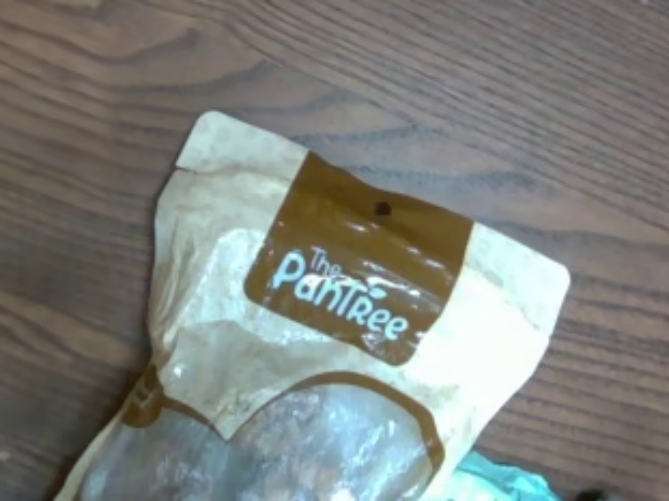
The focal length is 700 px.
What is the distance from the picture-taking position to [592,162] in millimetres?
305

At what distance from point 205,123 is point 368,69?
69 millimetres

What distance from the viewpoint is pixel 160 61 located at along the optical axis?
0.27 m

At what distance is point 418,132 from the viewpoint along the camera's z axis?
0.29m

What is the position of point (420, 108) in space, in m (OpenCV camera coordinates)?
(0.033, -0.056, 0.291)

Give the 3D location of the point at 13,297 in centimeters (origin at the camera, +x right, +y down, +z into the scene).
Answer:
(-12.4, 1.8, 25.7)

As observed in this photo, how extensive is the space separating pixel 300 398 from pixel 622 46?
0.650 feet

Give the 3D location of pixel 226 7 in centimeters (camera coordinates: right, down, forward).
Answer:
(-4.3, -9.4, 27.7)

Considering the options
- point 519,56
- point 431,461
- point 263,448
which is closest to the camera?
point 263,448

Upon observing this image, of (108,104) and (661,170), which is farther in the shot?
(661,170)

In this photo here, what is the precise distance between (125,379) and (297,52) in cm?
14.5

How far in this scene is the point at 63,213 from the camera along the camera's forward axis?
0.860ft

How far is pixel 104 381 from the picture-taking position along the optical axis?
0.26 m

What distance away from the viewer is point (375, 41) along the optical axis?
0.29 m

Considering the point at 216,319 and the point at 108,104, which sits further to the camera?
the point at 108,104

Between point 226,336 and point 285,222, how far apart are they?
46 mm

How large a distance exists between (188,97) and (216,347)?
100 mm

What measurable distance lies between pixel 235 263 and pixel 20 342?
3.66 inches

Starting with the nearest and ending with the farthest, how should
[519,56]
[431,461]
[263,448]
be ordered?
1. [263,448]
2. [431,461]
3. [519,56]

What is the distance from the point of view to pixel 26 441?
0.26 meters

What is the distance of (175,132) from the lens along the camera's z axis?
27.1 centimetres

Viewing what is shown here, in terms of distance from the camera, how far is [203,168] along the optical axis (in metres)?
0.26
